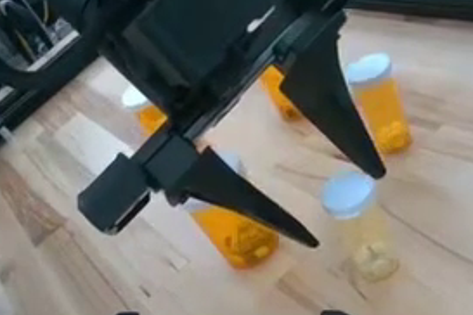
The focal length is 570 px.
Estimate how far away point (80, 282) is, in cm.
45.3
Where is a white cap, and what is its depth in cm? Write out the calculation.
Pixel: (350, 187)
Edge pixels: (323, 195), (373, 195)
Apparent size = 373 - 323 = 50 px
Physical size: about 2.4 cm
Depth = focal length * physical size / apparent size = 570 * 2.4 / 50 = 27.4 cm
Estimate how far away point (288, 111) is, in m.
0.444
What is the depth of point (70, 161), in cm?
61.4
